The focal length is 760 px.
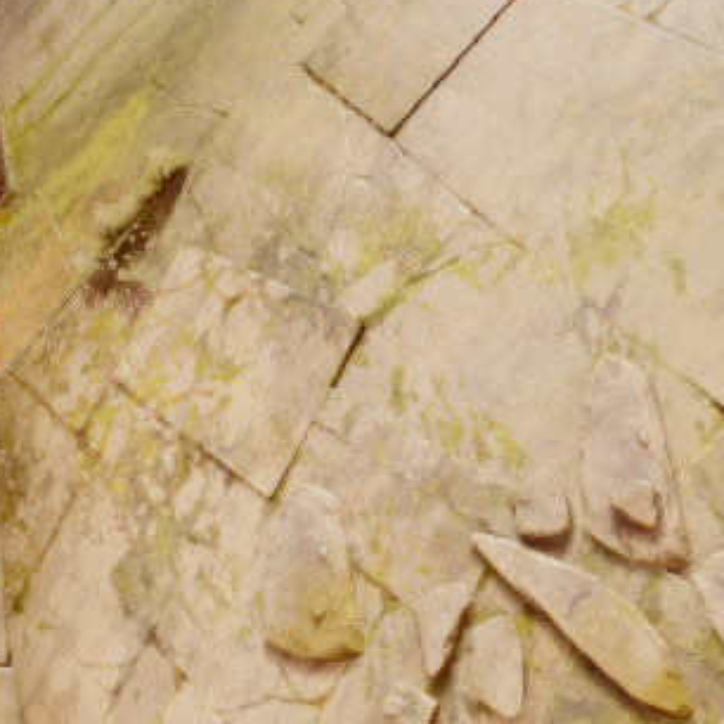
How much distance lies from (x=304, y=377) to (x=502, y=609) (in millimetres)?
1097

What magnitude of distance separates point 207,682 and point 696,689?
5.20 ft

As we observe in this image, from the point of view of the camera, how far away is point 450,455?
251 cm

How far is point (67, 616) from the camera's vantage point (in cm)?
323

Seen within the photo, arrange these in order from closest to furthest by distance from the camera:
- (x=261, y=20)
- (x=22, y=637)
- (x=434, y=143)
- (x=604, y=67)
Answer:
1. (x=604, y=67)
2. (x=434, y=143)
3. (x=22, y=637)
4. (x=261, y=20)

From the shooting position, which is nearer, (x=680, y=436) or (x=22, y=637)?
(x=680, y=436)

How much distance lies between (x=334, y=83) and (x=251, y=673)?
244cm

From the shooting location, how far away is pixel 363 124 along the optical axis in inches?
126

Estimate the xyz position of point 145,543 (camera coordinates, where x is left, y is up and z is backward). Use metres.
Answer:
(0.90, -0.73, -3.12)

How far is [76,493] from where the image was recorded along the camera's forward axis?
3448mm

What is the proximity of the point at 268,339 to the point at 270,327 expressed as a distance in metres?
0.05

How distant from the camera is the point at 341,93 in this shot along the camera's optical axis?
3312 millimetres

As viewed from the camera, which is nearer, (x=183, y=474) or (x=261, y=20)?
(x=183, y=474)

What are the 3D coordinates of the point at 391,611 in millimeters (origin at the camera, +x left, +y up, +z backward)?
(-77, -764, -2468)

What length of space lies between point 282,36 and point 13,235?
2168 millimetres

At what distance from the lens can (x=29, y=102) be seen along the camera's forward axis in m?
5.06

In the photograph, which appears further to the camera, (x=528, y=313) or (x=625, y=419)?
(x=528, y=313)

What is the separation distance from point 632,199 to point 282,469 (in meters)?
1.52

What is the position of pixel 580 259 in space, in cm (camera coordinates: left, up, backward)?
(-69, 34, -249)

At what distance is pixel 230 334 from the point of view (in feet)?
10.5

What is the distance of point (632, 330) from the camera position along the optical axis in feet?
7.66

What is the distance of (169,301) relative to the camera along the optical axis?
11.5ft

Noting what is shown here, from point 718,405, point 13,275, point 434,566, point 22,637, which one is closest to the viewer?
point 718,405
